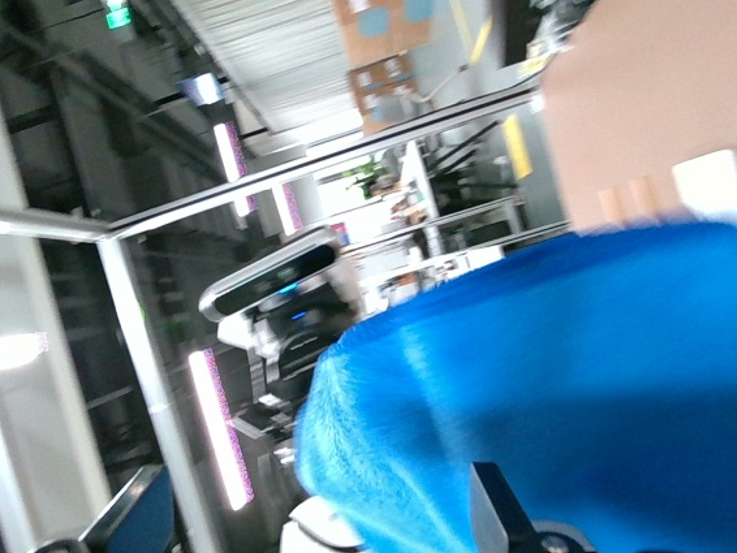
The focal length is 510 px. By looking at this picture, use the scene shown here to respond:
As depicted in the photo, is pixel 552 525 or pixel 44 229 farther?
pixel 44 229

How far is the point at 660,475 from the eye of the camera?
14.4cm

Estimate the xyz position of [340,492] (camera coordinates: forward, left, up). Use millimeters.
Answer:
(184, 10, -80)

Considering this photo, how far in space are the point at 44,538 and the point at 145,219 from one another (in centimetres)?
65.0

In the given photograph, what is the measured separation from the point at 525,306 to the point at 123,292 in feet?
4.07

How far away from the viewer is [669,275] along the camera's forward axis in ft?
0.51

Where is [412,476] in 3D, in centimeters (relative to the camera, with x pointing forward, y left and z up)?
(16.5, -1.4, -6.6)

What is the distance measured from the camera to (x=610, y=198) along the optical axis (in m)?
0.96

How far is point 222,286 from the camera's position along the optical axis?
0.37m

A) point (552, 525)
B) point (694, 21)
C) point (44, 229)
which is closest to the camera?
point (552, 525)

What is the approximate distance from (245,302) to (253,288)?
1.4cm

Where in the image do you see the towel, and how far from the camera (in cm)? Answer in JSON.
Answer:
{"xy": [610, 366], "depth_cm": 15.4}

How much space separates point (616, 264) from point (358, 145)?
3.452 feet

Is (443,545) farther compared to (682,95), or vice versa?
(682,95)

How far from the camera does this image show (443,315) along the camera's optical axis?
0.17 metres

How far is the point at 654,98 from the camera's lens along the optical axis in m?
0.75

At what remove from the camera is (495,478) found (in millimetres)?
134

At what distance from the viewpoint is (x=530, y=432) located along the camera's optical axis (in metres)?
0.15
